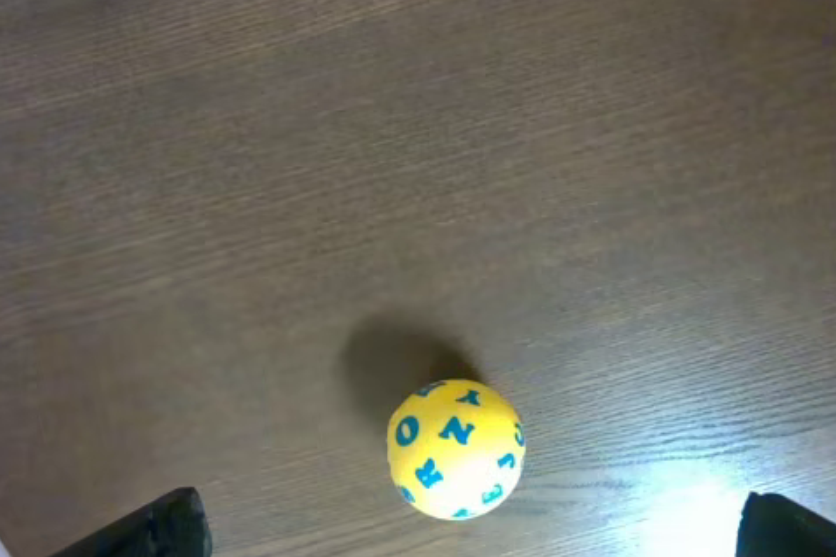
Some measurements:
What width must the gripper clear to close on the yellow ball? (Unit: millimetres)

62 mm

